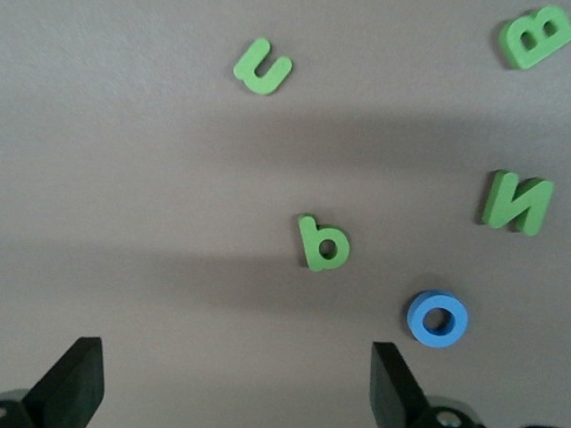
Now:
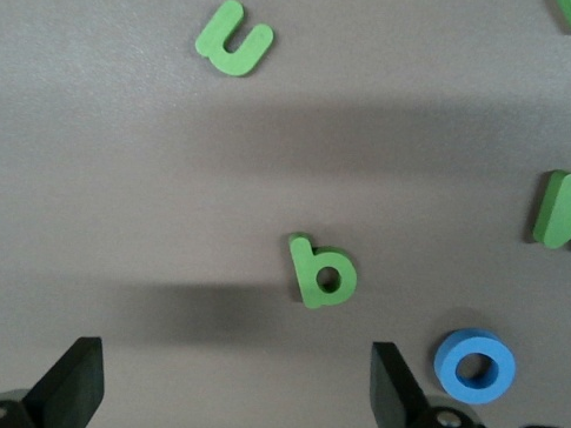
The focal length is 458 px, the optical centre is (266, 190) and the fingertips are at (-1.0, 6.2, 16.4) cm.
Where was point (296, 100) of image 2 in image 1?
[307, 113]
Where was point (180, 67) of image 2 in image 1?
[220, 86]
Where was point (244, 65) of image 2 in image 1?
[269, 86]
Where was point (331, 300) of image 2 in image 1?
[329, 265]
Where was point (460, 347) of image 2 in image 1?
[427, 303]
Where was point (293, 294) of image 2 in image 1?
[299, 261]
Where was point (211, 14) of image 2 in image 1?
[246, 48]
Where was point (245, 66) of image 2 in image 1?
[270, 87]
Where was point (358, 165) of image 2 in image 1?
[352, 163]
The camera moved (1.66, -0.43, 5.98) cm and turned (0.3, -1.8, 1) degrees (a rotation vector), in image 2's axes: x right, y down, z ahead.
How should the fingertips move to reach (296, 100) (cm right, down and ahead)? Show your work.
Match in image 1: (307, 113)
Lens distortion: small
Without the rotation = (307, 113) rotated by (-0.3, 1.8, -1) degrees = (320, 114)
Parallax in x = 320 − 296 = 24 px
Pixels from centre = 320 − 266 = 54 px
Depth = (focal length × move right − pixels from centre × move ahead) ÷ parallax = (458 × 1.66 − 54 × 5.98) ÷ 24 = (760.28 − 322.92) ÷ 24 = 437.36 ÷ 24 = 18.2 cm
Right of the camera = (x − centre x) × depth ÷ focal length = (296 − 266) × 18.2 ÷ 458 = 1.2 cm
Down from the camera = (y − centre y) × depth ÷ focal length = (100 − 190) × 18.2 ÷ 458 = -3.6 cm
Offset = (right, down, depth) − fingertips = (1.2, -3.6, 18.2) − (-1.0, 6.2, 16.4) = (2.2, -9.8, 1.8) cm
Between the fingers? no
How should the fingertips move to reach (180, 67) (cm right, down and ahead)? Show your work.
Match in image 1: (220, 86)
Lens distortion: small
Without the rotation = (220, 86) rotated by (-0.3, 1.8, -1) degrees = (233, 89)
Parallax in x = 233 − 180 = 53 px
Pixels from centre = 233 − 266 = -33 px
Depth = (focal length × move right − pixels from centre × move ahead) ÷ parallax = (458 × 1.66 − (-33) × 5.98) ÷ 53 = (760.28 − (-197.34)) ÷ 53 = 957.62 ÷ 53 = 18.1 cm
Right of the camera = (x − centre x) × depth ÷ focal length = (180 − 266) × 18.1 ÷ 458 = -3.4 cm
Down from the camera = (y − centre y) × depth ÷ focal length = (67 − 190) × 18.1 ÷ 458 = -4.9 cm
Offset = (right, down, depth) − fingertips = (-3.4, -4.9, 18.1) − (-1.0, 6.2, 16.4) = (-2.4, -11.1, 1.7) cm
Between the fingers? no
